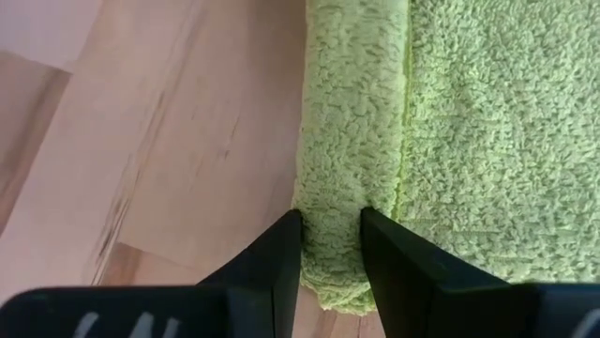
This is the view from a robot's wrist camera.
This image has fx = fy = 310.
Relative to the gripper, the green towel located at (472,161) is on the right.
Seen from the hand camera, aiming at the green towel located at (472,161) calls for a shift up.
